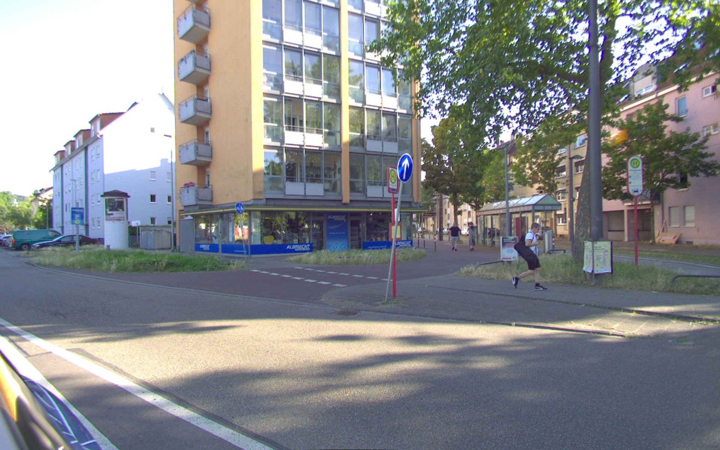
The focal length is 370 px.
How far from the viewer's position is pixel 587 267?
11908mm

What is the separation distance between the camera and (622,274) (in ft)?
35.4

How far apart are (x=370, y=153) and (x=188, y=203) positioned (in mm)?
12127

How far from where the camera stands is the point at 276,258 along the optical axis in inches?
818

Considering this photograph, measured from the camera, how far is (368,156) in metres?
22.9

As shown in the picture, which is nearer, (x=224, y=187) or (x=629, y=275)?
(x=629, y=275)

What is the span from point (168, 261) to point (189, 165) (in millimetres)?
11224

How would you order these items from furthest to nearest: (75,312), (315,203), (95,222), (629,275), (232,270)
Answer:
(95,222), (315,203), (232,270), (629,275), (75,312)

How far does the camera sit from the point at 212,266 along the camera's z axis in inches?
603

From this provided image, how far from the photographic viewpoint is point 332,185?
23054mm

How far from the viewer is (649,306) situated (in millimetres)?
7273

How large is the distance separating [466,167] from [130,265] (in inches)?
958

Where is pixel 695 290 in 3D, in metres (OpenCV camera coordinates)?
(8.06, 1.53, 8.83)

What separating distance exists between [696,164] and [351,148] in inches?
921

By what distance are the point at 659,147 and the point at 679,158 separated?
4.63 ft

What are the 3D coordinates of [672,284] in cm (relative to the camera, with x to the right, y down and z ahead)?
(801, 147, 942)

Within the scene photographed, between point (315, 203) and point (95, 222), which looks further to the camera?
point (95, 222)

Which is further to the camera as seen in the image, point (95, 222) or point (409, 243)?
point (95, 222)

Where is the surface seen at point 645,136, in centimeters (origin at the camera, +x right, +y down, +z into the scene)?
(2243, -653, 2880)

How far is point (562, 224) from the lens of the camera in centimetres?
4438

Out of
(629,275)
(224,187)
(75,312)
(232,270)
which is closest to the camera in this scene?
(75,312)

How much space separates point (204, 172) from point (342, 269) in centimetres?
1560

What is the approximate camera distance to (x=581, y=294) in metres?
8.81
